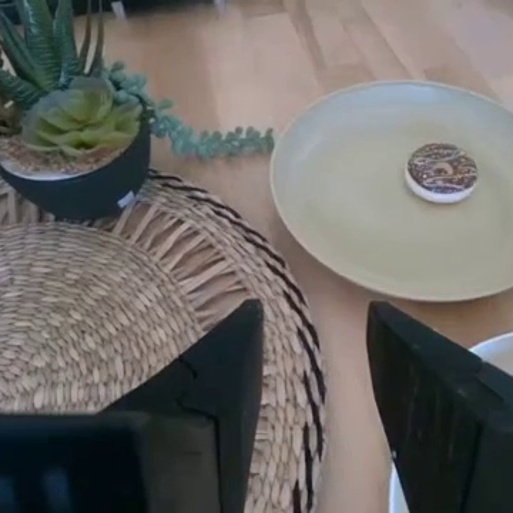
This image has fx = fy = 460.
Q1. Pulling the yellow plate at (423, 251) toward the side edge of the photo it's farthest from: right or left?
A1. left

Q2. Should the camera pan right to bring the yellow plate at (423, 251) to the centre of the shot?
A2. yes

